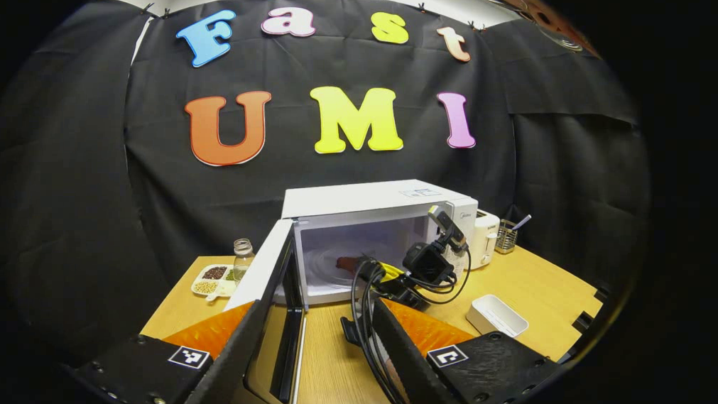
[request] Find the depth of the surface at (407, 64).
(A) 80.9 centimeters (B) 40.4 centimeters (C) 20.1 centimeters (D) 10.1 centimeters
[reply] (A) 80.9 centimeters
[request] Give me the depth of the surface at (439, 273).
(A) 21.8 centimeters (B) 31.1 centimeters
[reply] (B) 31.1 centimeters
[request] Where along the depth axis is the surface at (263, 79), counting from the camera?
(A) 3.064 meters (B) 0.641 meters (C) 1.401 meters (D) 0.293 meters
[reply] (B) 0.641 meters
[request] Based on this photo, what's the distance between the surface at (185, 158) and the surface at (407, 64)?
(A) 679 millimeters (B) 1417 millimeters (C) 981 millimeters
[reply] (C) 981 millimeters
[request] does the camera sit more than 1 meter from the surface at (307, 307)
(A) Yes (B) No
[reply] (B) No
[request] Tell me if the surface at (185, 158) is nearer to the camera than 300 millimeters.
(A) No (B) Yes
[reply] (A) No
